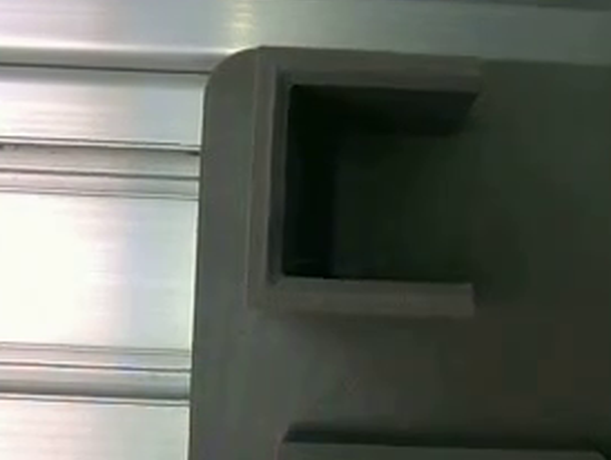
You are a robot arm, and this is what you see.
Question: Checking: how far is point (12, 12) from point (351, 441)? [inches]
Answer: Straight line: 4.1 in.

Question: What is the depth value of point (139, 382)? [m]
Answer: It's roughly 0.173 m from the lens.

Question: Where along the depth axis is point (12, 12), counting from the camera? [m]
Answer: Around 0.178 m.

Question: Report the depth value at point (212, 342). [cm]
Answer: Around 16.6 cm.

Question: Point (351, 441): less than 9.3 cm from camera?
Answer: No

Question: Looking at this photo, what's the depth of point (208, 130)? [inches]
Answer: Its depth is about 6.6 in.

